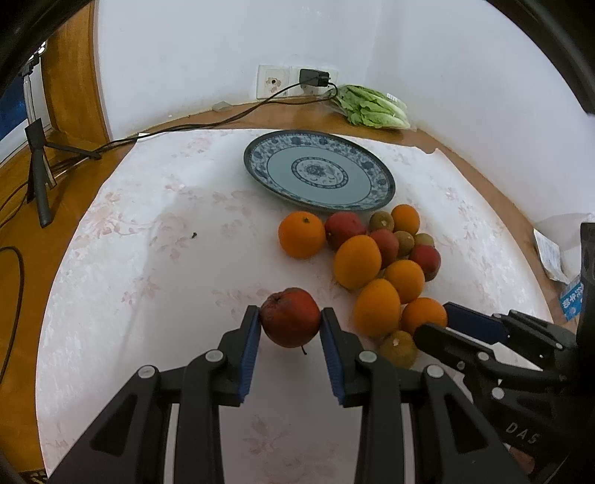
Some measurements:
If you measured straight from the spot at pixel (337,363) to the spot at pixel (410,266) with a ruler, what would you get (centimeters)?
10.5 centimeters.
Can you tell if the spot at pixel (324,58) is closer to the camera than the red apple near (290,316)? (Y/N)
N.
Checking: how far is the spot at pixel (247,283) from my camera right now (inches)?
6.3 inches.
